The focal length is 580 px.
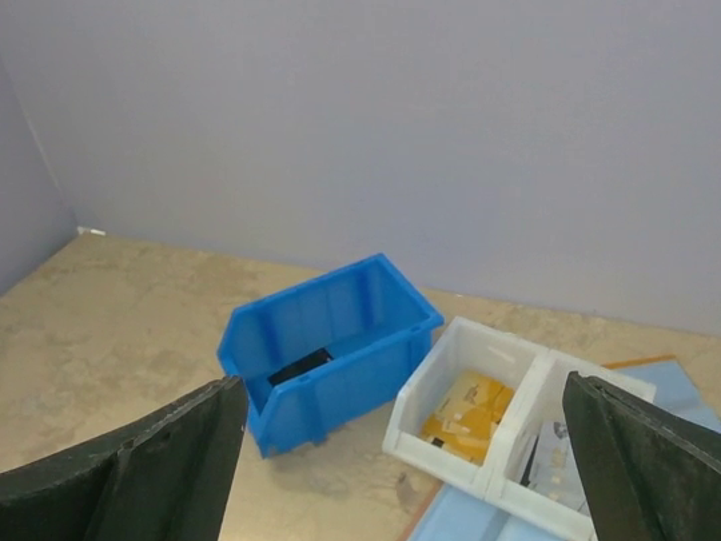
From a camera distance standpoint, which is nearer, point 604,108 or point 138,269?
point 604,108

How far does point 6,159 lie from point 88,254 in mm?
190

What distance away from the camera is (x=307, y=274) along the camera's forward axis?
93.2 centimetres

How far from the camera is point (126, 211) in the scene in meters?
1.03

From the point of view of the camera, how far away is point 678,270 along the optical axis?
0.71 m

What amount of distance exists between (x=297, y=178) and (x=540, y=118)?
0.36 meters

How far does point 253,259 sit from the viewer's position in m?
0.97

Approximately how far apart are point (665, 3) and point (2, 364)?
0.94 metres

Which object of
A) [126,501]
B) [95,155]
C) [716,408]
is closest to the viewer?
[126,501]

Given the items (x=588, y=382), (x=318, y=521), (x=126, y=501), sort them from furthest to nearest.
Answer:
(x=318, y=521)
(x=588, y=382)
(x=126, y=501)

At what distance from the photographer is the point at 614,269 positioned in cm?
74.2

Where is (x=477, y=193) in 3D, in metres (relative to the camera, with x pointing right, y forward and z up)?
(0.155, 0.753, 0.102)

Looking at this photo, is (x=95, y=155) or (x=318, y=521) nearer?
(x=318, y=521)

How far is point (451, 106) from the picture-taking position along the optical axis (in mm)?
693

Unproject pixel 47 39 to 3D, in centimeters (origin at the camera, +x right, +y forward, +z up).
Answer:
(-44.9, 86.7, 33.4)

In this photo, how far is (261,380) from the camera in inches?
30.01

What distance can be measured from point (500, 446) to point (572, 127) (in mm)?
367

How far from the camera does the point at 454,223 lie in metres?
0.80

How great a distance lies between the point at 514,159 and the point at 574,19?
6.99 inches

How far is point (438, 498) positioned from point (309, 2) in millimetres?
577

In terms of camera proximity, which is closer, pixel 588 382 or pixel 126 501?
pixel 126 501

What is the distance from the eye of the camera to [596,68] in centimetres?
60.4

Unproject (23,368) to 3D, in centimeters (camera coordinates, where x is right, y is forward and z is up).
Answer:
(-45.6, 83.0, -13.2)
